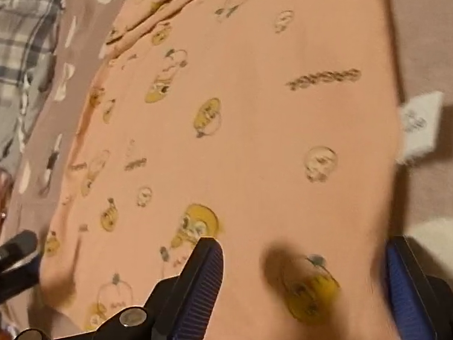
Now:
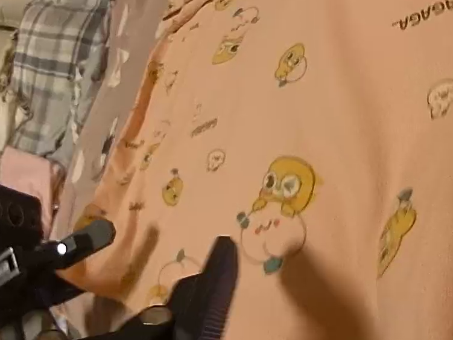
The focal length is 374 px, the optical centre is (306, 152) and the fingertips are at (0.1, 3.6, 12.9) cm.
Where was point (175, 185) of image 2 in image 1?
[111, 213]
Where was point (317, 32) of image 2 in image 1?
[231, 89]
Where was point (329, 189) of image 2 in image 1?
[228, 238]
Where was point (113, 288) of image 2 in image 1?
[60, 300]
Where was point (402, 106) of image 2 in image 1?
[288, 170]
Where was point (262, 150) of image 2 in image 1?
[180, 195]
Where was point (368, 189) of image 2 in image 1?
[258, 243]
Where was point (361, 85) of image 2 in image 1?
[259, 147]
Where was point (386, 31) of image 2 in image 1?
[282, 95]
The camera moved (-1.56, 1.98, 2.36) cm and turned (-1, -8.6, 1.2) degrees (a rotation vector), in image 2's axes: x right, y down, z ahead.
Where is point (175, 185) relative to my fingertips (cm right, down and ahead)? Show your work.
Match in image 1: (111, 213)
Lens distortion: too large to triangulate
Depth by eye ≈ 21.9 cm
Right of the camera ≈ -8.0 cm
Down from the camera ≈ 2.0 cm
Offset = (right, down, depth) − fingertips = (-8.0, 2.0, 21.9) − (0.1, 3.6, 12.9) = (-8.1, -1.6, 9.0) cm
Between the fingers? no
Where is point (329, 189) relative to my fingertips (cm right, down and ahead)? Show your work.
Match in image 1: (228, 238)
Lens distortion: small
With the camera's turn undone = (228, 238) rotated by (1, 8.6, -1.2) degrees = (287, 231)
Shift in x = 287 − 329 = -42 px
Pixels from centre = 287 − 306 = -19 px
Depth = (focal length × move right − pixels from centre × move ahead) / shift = (374 × (-1.56) − (-19) × 2.36) / (-42) = (-583.44 − (-44.84)) / (-42) = -538.6 / (-42) = 12.8 cm
Right of the camera = (x − centre x) × depth / focal length = (329 − 306) × 12.8 / 374 = 0.8 cm
Down from the camera = (y − centre y) × depth / focal length = (189 − 152) × 12.8 / 374 = 1.3 cm
Offset = (right, down, depth) − fingertips = (0.8, 1.3, 12.8) − (0.1, 3.6, 12.9) = (0.7, -2.3, -0.1) cm
Between the fingers? no
